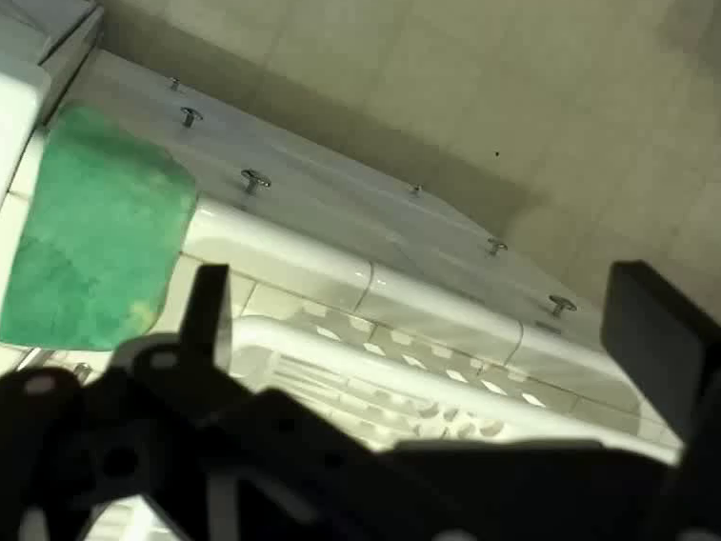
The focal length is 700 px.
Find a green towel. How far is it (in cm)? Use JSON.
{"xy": [115, 199], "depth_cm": 49.1}
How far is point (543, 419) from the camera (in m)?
0.625
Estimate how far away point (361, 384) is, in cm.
58.4
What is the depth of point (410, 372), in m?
0.509
